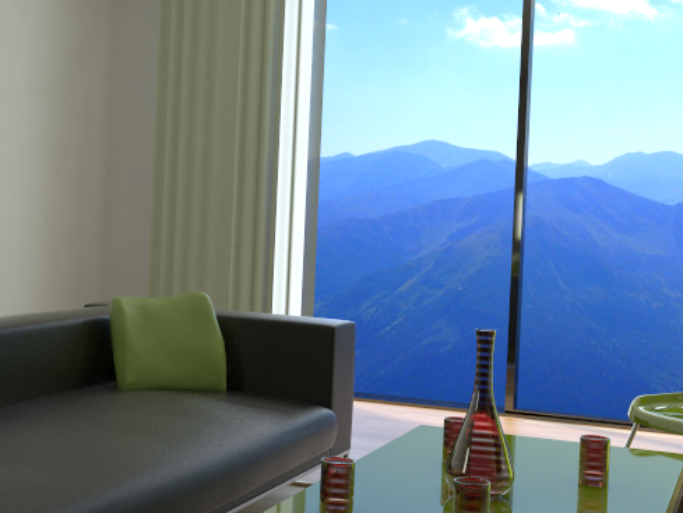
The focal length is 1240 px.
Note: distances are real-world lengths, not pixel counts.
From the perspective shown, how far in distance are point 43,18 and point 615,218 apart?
7334mm

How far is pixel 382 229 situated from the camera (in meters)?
12.7

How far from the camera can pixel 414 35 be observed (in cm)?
1263

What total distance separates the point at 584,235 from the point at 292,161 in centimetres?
633

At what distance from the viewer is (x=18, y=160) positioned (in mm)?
6351

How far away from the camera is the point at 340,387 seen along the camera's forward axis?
14.5ft

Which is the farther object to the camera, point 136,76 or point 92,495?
point 136,76

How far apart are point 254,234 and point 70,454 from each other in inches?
148

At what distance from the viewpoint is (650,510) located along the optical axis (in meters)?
2.99

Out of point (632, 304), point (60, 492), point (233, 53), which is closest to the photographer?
point (60, 492)

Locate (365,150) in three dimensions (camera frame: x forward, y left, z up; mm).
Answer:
(12624, -237, 1081)

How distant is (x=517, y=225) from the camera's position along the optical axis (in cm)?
650

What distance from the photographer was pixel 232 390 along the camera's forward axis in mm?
4356

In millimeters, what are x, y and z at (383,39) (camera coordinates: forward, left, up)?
(12599, -422, 2201)

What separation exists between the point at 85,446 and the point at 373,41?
9.79 metres

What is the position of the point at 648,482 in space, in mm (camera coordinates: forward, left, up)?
(3309, -793, -585)

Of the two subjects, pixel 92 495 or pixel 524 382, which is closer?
pixel 92 495

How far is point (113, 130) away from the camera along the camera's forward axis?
7.21m

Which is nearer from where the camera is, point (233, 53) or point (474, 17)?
point (233, 53)

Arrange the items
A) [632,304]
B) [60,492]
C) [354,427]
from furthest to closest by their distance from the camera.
[632,304], [354,427], [60,492]

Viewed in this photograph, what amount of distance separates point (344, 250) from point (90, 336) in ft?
27.8

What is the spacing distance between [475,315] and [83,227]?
21.0 ft

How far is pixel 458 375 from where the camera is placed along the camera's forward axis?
501 inches
